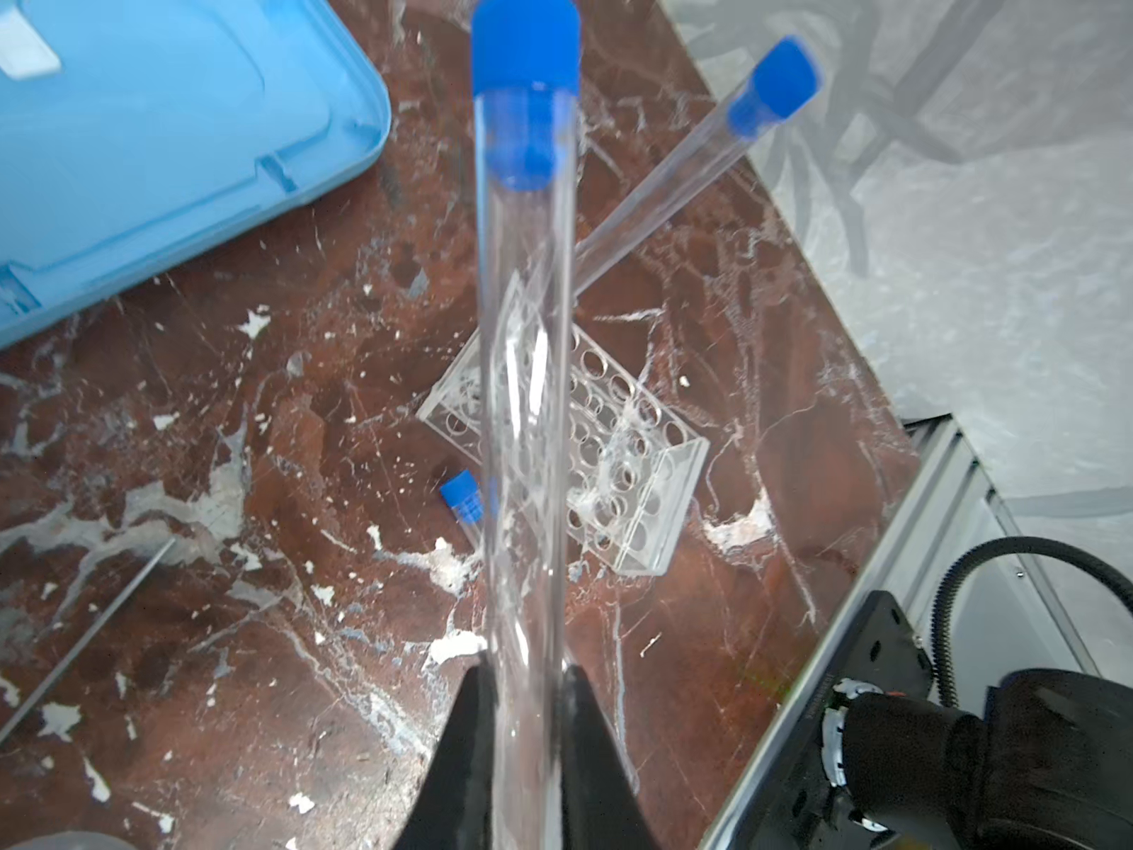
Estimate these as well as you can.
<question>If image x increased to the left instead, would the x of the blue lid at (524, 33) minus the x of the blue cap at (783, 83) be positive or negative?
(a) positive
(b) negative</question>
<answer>(a)</answer>
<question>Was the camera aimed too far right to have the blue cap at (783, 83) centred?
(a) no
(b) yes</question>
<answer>(a)</answer>
